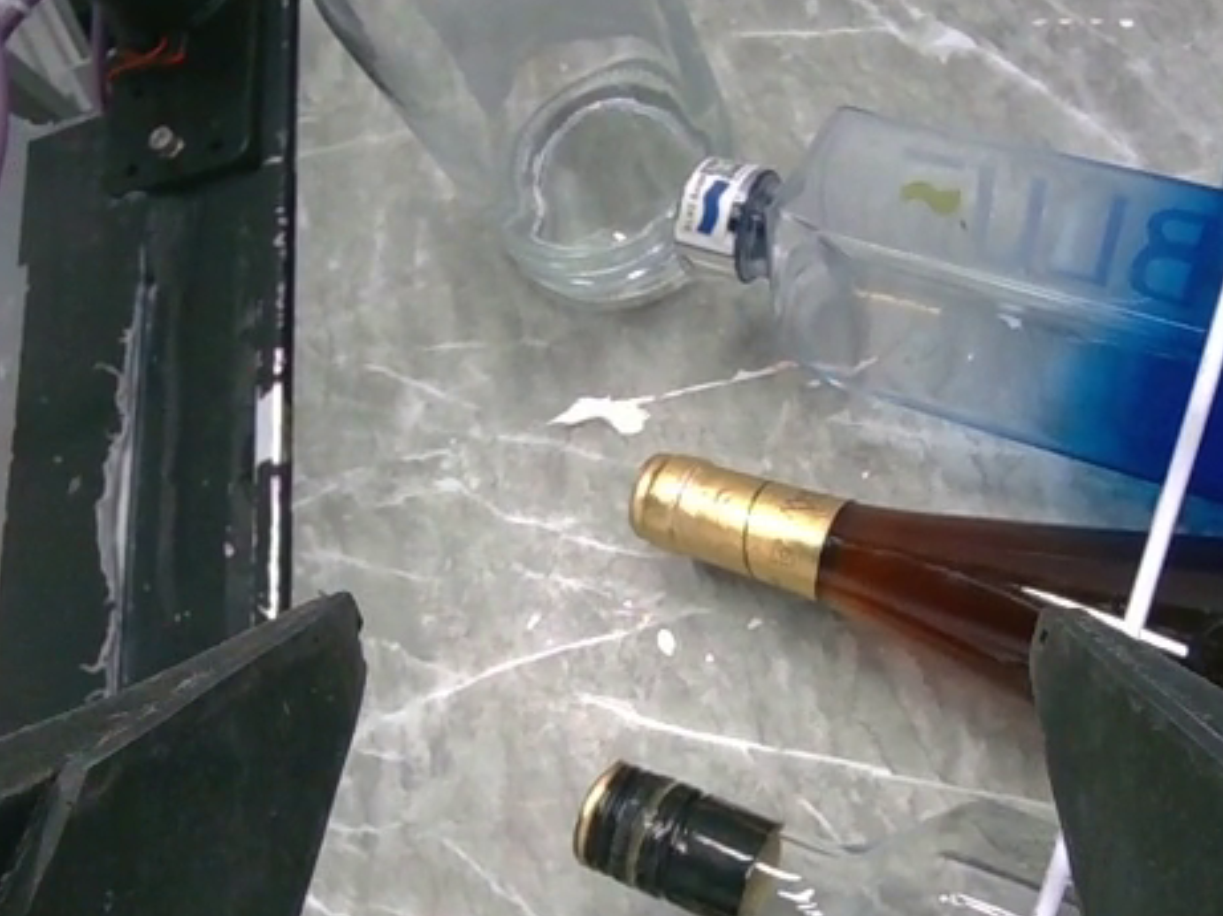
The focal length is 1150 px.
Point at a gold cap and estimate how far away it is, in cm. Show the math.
Location: (725, 519)
Edges: (717, 564), (746, 476)
Span in the image = √((746 − 717)² + (564 − 476)²) = 93 px
Physical span ≈ 2.6 cm
Distance = focal length × physical span / span in the image = 1150 × 2.6 / 93 = 32.2 cm
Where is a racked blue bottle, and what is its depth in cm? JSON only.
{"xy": [990, 274], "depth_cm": 29.5}
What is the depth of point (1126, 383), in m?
0.291
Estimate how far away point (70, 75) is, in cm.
50.9
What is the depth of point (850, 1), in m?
0.429
